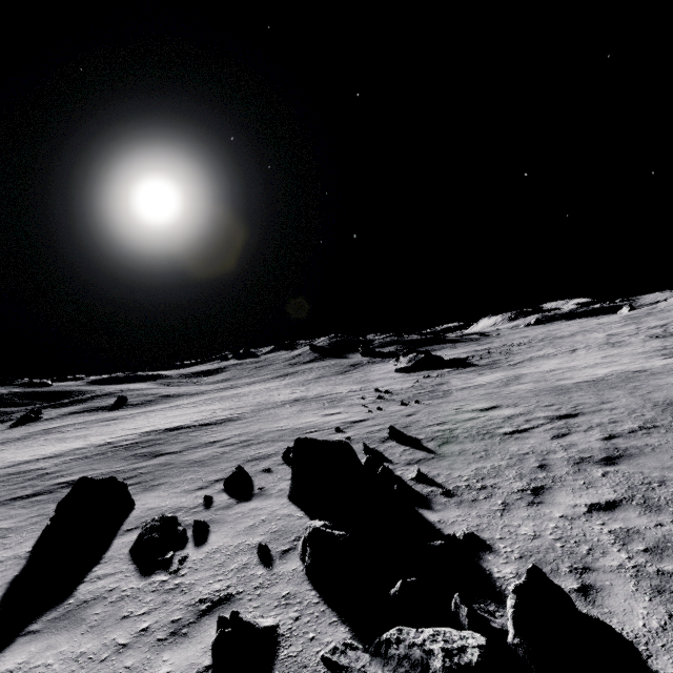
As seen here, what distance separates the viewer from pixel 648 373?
611 inches

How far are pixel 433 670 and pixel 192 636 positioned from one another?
281 cm

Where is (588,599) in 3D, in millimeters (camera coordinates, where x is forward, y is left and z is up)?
(3734, -2795, -2923)

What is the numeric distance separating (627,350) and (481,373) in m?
9.97

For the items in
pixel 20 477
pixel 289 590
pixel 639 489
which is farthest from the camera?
pixel 20 477

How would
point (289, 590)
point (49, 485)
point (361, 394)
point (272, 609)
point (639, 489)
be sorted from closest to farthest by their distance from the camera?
point (272, 609), point (289, 590), point (639, 489), point (49, 485), point (361, 394)

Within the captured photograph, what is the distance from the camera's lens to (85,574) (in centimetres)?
571

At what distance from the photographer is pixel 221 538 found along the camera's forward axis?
6355mm

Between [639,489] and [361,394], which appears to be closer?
[639,489]

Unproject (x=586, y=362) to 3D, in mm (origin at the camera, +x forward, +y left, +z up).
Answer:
(22516, -16711, -1724)

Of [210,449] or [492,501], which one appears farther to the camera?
[210,449]

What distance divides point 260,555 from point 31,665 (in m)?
2.81

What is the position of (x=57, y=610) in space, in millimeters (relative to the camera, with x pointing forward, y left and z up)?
(4820, 3999, -3924)

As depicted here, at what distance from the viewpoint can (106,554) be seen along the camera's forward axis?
634cm

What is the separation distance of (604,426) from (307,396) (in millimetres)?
20976

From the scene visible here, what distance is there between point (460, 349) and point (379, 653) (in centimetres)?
5982

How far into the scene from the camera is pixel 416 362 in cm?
3909

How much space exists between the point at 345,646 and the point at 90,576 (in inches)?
187

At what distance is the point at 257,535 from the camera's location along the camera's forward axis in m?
6.29

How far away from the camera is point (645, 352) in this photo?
2183 centimetres

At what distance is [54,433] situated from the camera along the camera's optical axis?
28.0m

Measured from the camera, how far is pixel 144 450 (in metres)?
16.0

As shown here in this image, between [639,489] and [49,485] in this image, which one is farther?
[49,485]
